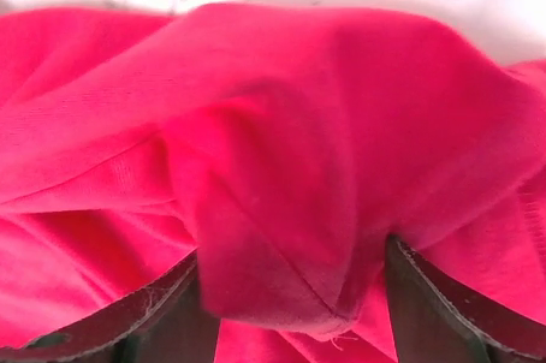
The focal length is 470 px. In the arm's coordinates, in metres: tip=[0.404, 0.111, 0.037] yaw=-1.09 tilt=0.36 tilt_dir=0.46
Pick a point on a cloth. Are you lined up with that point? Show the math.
Cloth: pixel (105, 144)
Going straight down, the gripper lands at: (304, 250)
Error right in the picture ≈ -0.053 m
Error up in the picture ≈ 0.038 m
Picture right, in the arm's axes = (cos(yaw), sin(yaw)) = (cos(-1.09), sin(-1.09)) = (0.462, -0.887)
Picture up, in the arm's axes = (-sin(yaw), cos(yaw)) = (0.887, 0.462)
Move = error right · picture right + error up · picture up = -0.053 · (0.462, -0.887) + 0.038 · (0.887, 0.462) = (0.009, 0.065) m
Goal = tip + move = (0.404, 0.111) + (0.009, 0.065) = (0.413, 0.176) m
Distance to move = √(0.009² + 0.065²) = 0.066 m
Lined up (within 0.02 m)? 0.066 ≥ 0.02, so no
